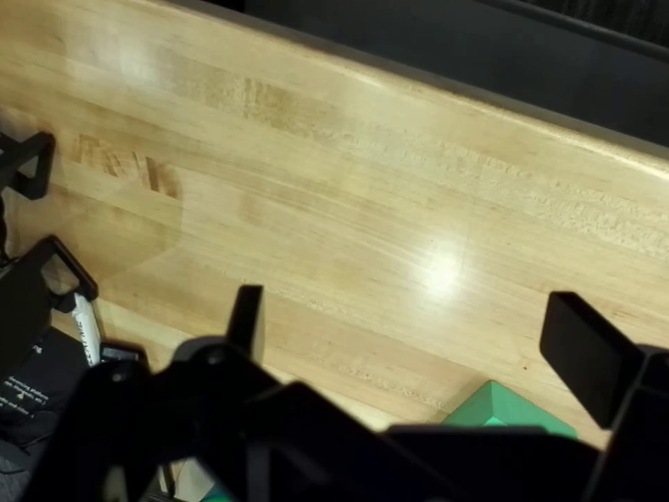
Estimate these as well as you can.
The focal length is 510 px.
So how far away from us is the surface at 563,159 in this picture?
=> 29.9 centimeters
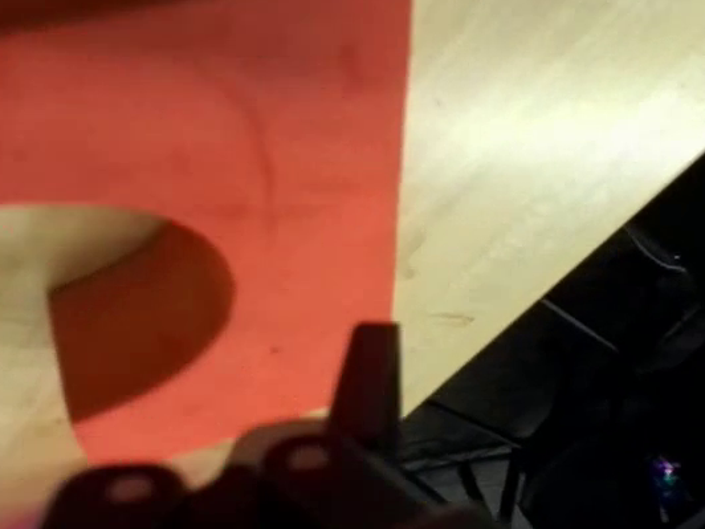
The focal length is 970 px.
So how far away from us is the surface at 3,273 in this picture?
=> 23.1 centimeters
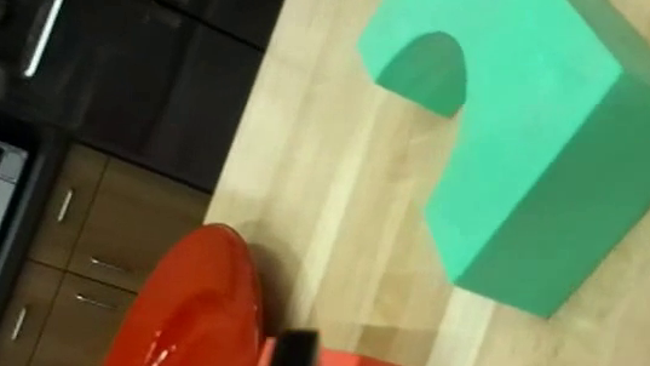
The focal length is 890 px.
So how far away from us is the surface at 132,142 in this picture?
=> 209.3 centimeters
